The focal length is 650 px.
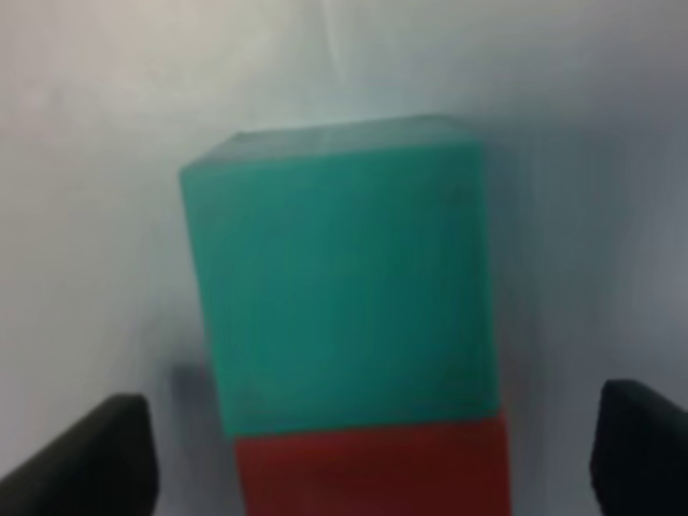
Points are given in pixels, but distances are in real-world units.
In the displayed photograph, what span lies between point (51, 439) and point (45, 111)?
0.199 feet

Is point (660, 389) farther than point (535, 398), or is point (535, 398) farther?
point (535, 398)

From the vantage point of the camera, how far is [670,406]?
0.11m

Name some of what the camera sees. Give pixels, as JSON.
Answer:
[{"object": "teal-green cube", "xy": [339, 278]}, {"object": "red cube", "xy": [370, 468]}]

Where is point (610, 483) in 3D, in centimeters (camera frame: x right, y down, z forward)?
(5.0, 4.1, 12.2)

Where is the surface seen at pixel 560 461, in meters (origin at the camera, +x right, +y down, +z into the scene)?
(0.047, 0.043, 0.142)

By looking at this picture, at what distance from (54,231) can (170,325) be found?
2.9 centimetres

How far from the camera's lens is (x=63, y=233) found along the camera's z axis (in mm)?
128

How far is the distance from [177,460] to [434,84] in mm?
95

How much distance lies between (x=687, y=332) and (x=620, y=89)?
0.05 meters

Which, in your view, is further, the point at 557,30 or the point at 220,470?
the point at 220,470

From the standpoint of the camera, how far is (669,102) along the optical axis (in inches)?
4.89

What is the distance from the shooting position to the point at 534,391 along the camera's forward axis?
0.447ft

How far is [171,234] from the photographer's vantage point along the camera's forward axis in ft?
0.42

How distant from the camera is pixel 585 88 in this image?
0.12m

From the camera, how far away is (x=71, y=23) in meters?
0.12

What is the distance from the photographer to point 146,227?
0.13 meters
